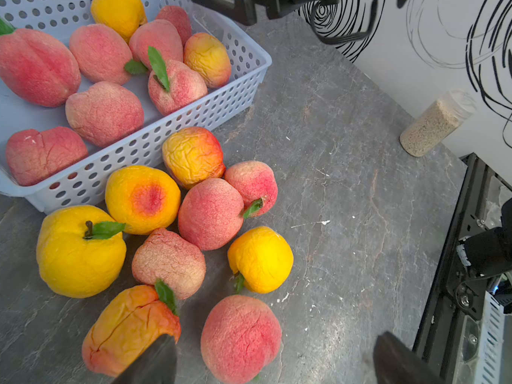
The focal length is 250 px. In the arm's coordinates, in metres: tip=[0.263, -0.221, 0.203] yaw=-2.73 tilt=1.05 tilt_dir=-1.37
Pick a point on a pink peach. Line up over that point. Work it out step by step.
Pink peach: at (33, 62)
Where the gripper would land: (217, 354)
Error right in the image ≈ -0.220 m
Error up in the image ≈ 0.249 m
Image right, in the arm's axes = (cos(yaw), sin(yaw)) = (cos(-2.73), sin(-2.73)) = (-0.916, -0.400)
Image up, in the arm's axes = (-sin(yaw), cos(yaw)) = (0.400, -0.916)
Move = error right · image right + error up · image up = -0.220 · (-0.916, -0.400) + 0.249 · (0.400, -0.916) = (0.301, -0.140) m
Target = tip + move = (0.263, -0.221) + (0.301, -0.140) = (0.564, -0.361) m
Distance to move = √(0.301² + (-0.140)²) = 0.332 m
Lined up before the move (within 0.02 m)? 0.332 ≥ 0.02, so no
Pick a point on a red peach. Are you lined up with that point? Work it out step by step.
Red peach: at (38, 154)
Where the gripper would land: (217, 354)
Error right in the image ≈ -0.180 m
Error up in the image ≈ 0.150 m
Image right, in the arm's axes = (cos(yaw), sin(yaw)) = (cos(-2.73), sin(-2.73)) = (-0.916, -0.400)
Image up, in the arm's axes = (-sin(yaw), cos(yaw)) = (0.400, -0.916)
Move = error right · image right + error up · image up = -0.180 · (-0.916, -0.400) + 0.150 · (0.400, -0.916) = (0.225, -0.065) m
Target = tip + move = (0.263, -0.221) + (0.225, -0.065) = (0.488, -0.286) m
Distance to move = √(0.225² + (-0.065)²) = 0.234 m
Lined up (within 0.02 m)? 0.234 ≥ 0.02, so no
